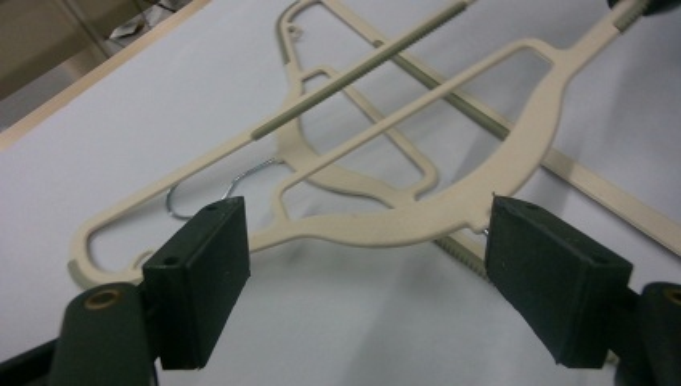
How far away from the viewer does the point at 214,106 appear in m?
0.285

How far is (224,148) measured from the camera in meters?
0.249

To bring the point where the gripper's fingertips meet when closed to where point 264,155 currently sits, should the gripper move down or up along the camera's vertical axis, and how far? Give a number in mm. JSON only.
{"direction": "up", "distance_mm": 34}

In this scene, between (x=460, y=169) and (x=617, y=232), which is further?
(x=460, y=169)

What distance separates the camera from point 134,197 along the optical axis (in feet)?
0.765

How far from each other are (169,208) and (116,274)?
4.8 cm

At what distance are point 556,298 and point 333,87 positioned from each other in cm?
22.2

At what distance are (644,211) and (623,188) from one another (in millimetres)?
15

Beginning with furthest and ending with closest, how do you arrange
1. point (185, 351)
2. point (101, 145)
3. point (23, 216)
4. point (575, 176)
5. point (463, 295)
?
1. point (101, 145)
2. point (23, 216)
3. point (575, 176)
4. point (463, 295)
5. point (185, 351)

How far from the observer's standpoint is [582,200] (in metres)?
0.175

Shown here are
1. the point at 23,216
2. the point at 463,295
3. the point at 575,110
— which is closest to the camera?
the point at 463,295

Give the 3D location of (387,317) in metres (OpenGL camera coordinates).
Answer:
(0.021, -0.056, -0.158)

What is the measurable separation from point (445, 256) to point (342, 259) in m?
0.051

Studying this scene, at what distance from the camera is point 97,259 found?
209mm

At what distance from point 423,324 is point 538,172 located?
0.348ft

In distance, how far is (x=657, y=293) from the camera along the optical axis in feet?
0.201

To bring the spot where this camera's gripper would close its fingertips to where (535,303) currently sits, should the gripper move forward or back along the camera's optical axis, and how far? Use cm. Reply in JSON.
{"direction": "back", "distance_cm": 3.4}

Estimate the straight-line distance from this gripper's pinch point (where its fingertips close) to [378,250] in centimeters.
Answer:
7.1

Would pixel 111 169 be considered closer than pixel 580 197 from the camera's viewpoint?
No

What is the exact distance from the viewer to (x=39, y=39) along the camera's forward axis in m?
1.139

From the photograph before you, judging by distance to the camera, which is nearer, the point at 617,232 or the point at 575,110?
the point at 617,232

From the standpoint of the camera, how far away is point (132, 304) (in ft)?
0.205

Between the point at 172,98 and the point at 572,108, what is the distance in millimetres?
306

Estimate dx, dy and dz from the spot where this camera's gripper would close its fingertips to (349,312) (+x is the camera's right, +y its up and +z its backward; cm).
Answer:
(-0.6, -4.8, -4.9)

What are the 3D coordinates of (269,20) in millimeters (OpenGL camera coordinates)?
(-75, 181, -364)

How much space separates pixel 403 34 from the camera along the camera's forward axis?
0.289 metres

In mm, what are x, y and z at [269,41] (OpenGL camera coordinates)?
(-70, 147, -336)
